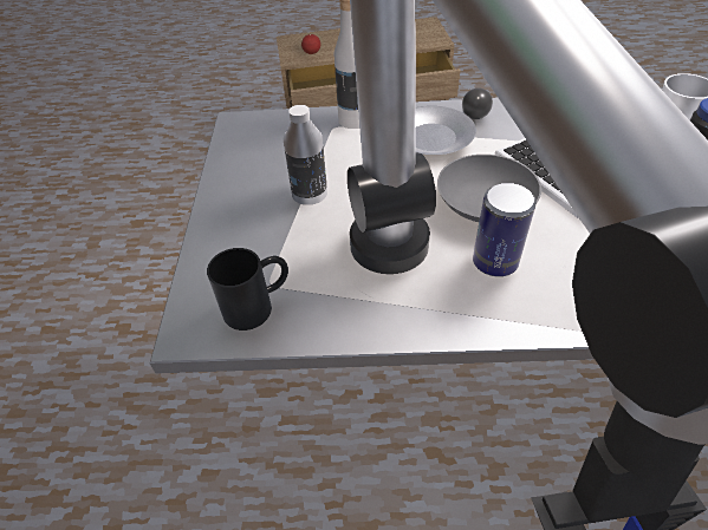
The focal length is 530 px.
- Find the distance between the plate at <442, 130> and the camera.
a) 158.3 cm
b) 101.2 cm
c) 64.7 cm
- b)
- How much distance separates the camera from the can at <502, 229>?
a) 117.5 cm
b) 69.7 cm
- b)
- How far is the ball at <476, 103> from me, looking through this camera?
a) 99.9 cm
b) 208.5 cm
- a)
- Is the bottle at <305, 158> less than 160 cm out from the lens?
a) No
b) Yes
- b)
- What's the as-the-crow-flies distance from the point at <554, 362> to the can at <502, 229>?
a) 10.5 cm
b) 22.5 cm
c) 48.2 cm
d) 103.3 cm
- d)
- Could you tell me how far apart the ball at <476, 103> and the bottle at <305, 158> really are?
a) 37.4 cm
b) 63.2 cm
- a)
